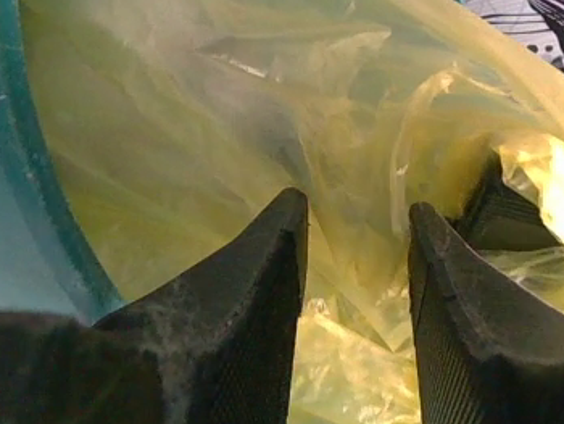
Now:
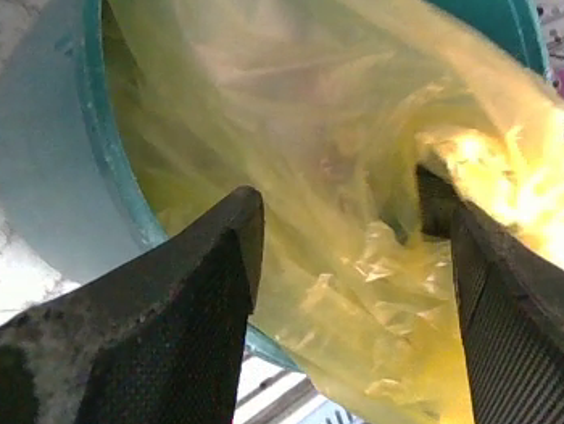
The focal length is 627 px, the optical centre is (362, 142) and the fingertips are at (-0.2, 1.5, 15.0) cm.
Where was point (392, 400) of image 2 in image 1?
out of view
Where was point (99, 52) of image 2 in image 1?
[14, 23]
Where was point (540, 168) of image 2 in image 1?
out of view
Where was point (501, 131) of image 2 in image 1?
out of view
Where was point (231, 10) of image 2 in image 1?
out of view
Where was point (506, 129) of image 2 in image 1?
out of view
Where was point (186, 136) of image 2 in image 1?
[114, 140]
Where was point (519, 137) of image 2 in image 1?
out of view
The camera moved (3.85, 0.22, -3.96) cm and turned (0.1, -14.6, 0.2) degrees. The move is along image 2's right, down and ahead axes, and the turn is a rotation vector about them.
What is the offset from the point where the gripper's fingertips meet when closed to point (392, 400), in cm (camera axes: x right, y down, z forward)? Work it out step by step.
Same point in image 1: out of view, so can't triangulate
Depth ~ 17.2 cm
Right of the camera = (x - centre x) * depth / focal length = (392 - 362) * 17.2 / 627 = 0.8 cm
Down from the camera = (y - centre y) * depth / focal length = (400 - 142) * 17.2 / 627 = 7.1 cm
From the fingertips = (right, down, depth) - fingertips = (0.8, 7.1, 17.2) - (-0.2, 1.5, 15.0) = (1.0, 5.6, 2.2) cm
Between the fingers? no
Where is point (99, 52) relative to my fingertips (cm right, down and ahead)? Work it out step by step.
Same point in image 1: (14, 23)
Lens distortion: small
Without the rotation = (14, 23) rotated by (-0.1, 14.6, -0.2) degrees = (200, 36)
Parallax in x = 200 - 99 = 101 px
Pixels from centre = 200 - 362 = -162 px
Depth = (focal length * move right - pixels from centre * move ahead) / parallax = (627 * 3.85 - (-162) * (-3.96)) / 101 = (2413.95 - 641.52) / 101 = 1772.43 / 101 = 17.5 cm
Right of the camera = (x - centre x) * depth / focal length = (99 - 362) * 17.5 / 627 = -7.3 cm
Down from the camera = (y - centre y) * depth / focal length = (52 - 142) * 17.5 / 627 = -2.5 cm
From the fingertips = (right, down, depth) - fingertips = (-7.3, -2.5, 17.5) - (-0.2, 1.5, 15.0) = (-7.1, -4.0, 2.5) cm
Between the fingers? no
